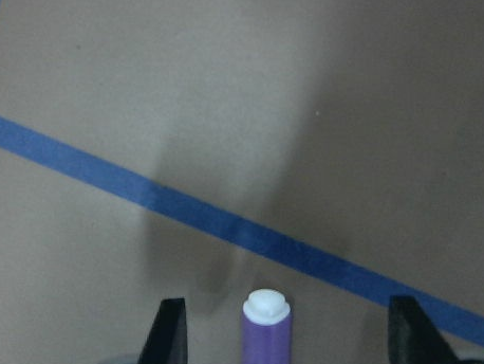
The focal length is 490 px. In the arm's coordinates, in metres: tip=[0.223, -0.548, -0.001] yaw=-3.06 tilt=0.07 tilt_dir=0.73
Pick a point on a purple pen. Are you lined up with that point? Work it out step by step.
Purple pen: pixel (267, 317)
Where the gripper would land: (286, 320)
Error right in the image ≈ -0.006 m
Error up in the image ≈ 0.002 m
Image right, in the arm's axes = (cos(yaw), sin(yaw)) = (cos(-3.06), sin(-3.06)) = (-0.997, -0.082)
Image up, in the arm's axes = (-sin(yaw), cos(yaw)) = (0.082, -0.997)
Move = error right × image right + error up × image up = -0.006 × (-0.997, -0.082) + 0.002 × (0.082, -0.997) = (0.006, -0.002) m
Target = tip + move = (0.223, -0.548) + (0.006, -0.002) = (0.229, -0.550) m
Length of the move = √(0.006² + (-0.002)²) = 0.006 m
Lined up (within 0.02 m)? 0.006 < 0.02, so yes
